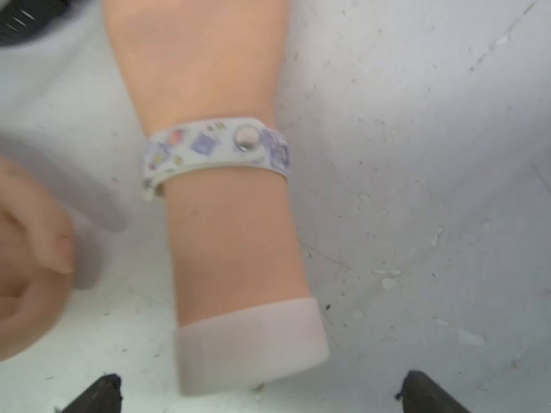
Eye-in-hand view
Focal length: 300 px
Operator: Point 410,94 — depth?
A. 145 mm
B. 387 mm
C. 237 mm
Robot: A
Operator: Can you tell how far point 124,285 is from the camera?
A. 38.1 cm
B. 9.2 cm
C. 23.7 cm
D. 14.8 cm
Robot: D
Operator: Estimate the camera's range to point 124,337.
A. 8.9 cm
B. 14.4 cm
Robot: B
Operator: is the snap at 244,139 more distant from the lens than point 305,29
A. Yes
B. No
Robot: B
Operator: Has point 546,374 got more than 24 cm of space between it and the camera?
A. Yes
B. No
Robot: B
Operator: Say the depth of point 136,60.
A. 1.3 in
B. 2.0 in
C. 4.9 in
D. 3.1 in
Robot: C
